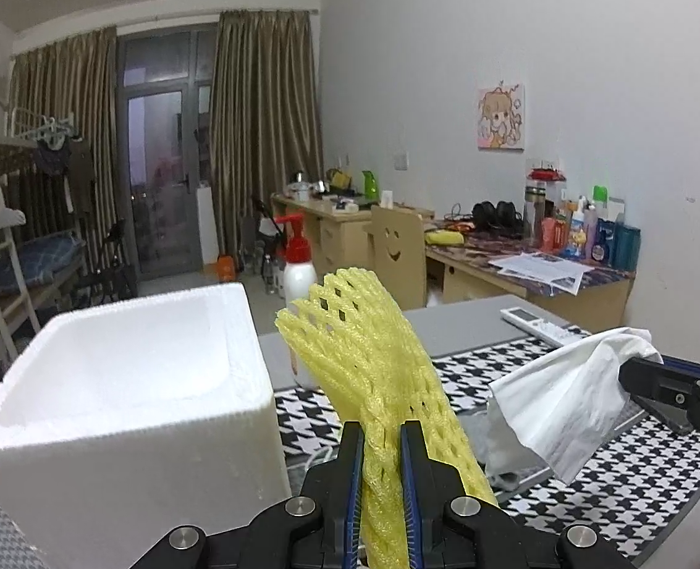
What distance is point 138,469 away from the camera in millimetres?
130

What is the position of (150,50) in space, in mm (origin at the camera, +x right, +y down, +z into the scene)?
(-2024, -2406, 2909)

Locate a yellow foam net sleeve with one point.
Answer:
(371, 361)

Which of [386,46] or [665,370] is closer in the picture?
[665,370]

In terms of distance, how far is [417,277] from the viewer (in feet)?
4.014

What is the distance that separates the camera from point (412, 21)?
1934mm

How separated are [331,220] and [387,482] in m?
1.955

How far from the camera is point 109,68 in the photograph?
266.6cm

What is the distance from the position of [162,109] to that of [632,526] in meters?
4.136

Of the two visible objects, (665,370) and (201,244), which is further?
(201,244)

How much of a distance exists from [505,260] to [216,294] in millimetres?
919

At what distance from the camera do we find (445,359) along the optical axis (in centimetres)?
49.4

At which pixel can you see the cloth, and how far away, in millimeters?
[563, 398], 157 millimeters

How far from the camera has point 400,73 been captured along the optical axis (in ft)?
7.139

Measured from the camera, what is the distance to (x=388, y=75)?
230.1 centimetres

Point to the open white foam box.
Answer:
(130, 398)

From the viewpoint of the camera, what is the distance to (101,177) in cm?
294.3

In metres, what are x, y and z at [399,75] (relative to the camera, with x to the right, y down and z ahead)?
(0.286, -1.364, 2.180)

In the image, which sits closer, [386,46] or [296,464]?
[296,464]

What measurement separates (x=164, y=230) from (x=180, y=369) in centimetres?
371.9
